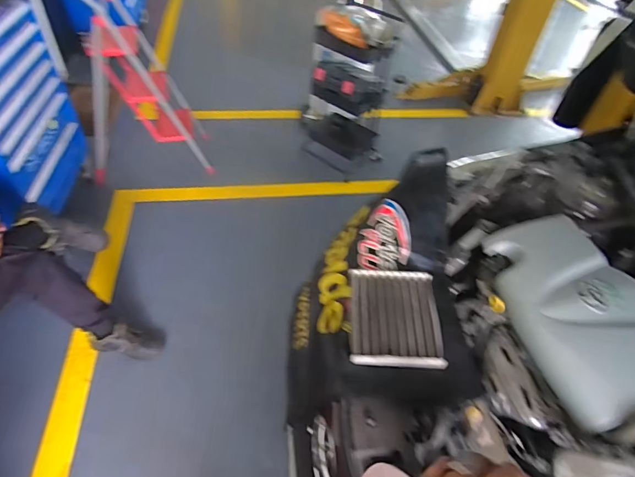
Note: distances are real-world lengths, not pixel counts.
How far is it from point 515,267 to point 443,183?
31.5 cm

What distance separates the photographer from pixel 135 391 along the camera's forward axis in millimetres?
1725

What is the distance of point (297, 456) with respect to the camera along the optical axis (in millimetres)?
869

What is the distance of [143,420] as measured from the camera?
169.1cm

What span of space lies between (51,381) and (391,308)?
4.383 ft

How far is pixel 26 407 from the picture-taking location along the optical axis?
1410mm

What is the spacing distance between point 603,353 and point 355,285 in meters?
0.510

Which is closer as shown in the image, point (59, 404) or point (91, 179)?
point (59, 404)

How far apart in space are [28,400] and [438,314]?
1.438 meters

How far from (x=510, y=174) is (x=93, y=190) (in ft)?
7.036

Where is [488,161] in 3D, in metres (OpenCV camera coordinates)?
(0.485, -0.217, 1.141)

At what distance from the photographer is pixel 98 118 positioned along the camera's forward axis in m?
2.011

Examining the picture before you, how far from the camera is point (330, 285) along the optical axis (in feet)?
3.378

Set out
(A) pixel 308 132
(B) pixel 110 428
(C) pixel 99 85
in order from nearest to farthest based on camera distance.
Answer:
(B) pixel 110 428 < (C) pixel 99 85 < (A) pixel 308 132

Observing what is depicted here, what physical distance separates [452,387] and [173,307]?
1468 millimetres

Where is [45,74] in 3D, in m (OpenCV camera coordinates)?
(-1.173, -0.707, 1.744)

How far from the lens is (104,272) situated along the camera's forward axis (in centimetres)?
182.8

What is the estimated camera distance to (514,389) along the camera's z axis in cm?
92.8

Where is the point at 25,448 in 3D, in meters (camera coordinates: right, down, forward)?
(-1.023, 0.734, 1.414)

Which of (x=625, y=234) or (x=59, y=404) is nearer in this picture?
(x=625, y=234)

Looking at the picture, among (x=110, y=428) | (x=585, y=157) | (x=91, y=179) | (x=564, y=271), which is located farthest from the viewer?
(x=91, y=179)

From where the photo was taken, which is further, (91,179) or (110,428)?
(91,179)

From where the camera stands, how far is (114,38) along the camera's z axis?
178.2 centimetres
